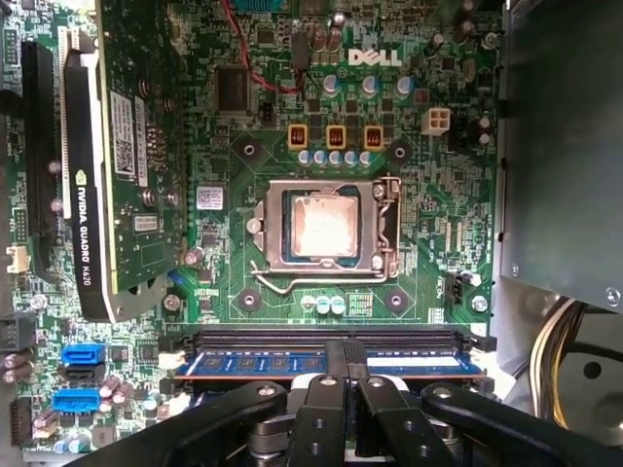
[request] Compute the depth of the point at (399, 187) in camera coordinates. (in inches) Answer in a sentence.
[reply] The point at (399, 187) appears at a camera distance of 7.5 in.
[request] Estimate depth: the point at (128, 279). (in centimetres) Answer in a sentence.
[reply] The point at (128, 279) has a depth from the camera of 13.0 cm.
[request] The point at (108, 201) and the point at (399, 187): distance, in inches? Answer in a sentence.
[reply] Taking depth into account, the point at (108, 201) and the point at (399, 187) are 5.1 in apart.
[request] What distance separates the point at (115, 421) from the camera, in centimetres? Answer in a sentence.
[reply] Seen from the camera, the point at (115, 421) lies at a depth of 19.8 cm.
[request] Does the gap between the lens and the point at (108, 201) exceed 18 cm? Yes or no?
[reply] no
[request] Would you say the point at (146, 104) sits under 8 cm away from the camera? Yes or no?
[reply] no
